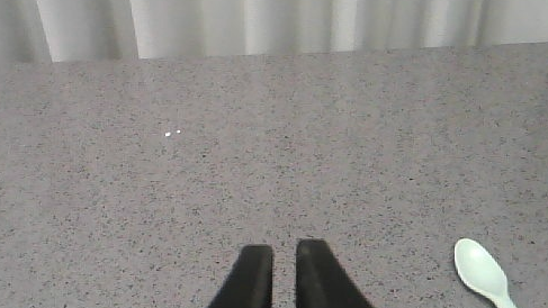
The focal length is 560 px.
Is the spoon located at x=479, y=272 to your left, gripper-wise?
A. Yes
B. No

B.

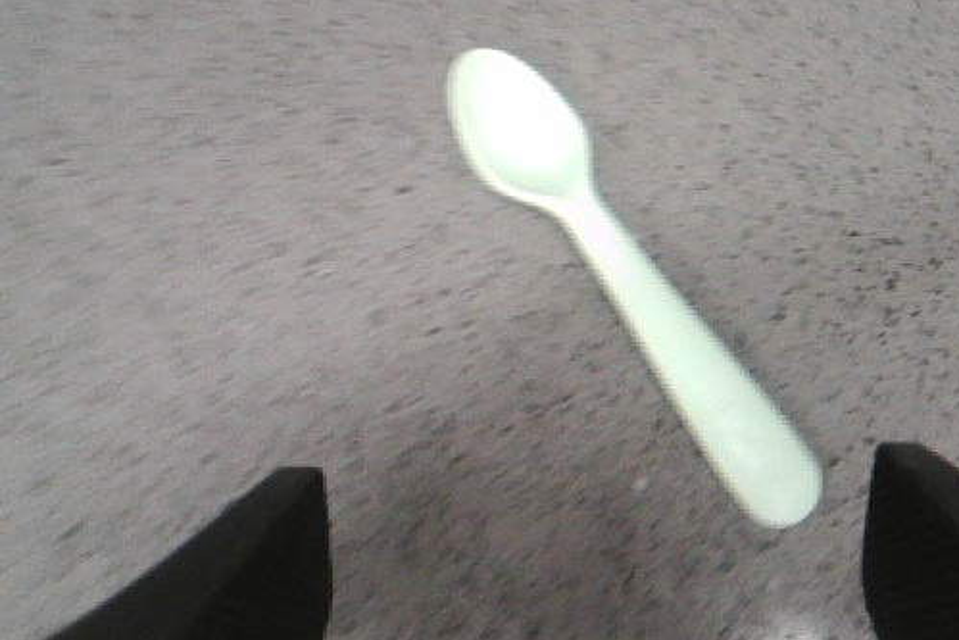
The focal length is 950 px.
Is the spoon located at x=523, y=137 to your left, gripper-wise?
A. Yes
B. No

A.

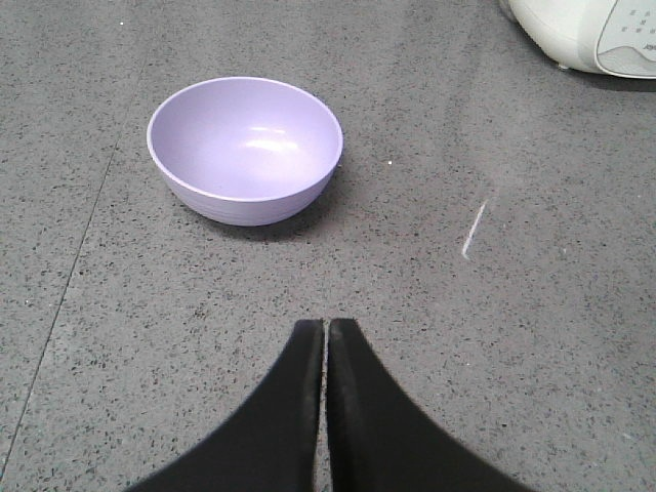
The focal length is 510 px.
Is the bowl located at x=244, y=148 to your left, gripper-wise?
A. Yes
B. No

A.

